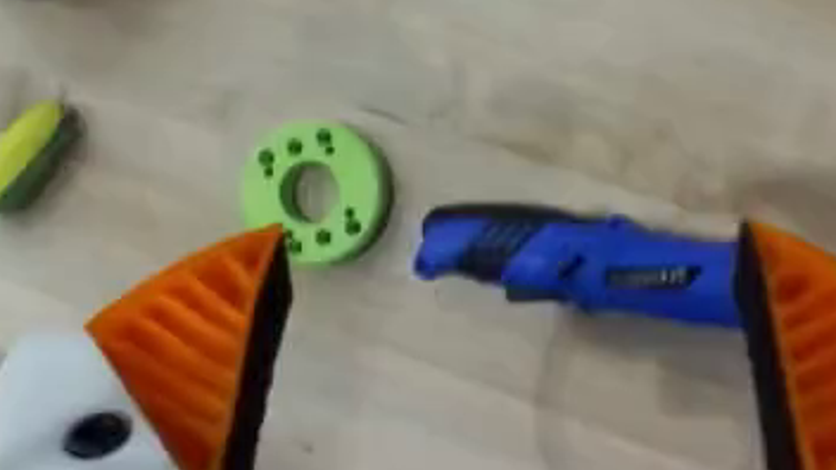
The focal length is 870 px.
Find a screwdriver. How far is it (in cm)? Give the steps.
Position in the image: (590, 262)
Edges: (574, 307), (586, 215)
Size in the image = sqrt((586 - 574)^2 + (307 - 215)^2) = 93 px
True size: about 5.1 cm
Distance from the camera = focal length * true size / size in the image = 870 * 5.1 / 93 = 47.7 cm
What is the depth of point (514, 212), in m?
0.49
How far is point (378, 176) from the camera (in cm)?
51.1
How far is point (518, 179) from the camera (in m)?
0.52
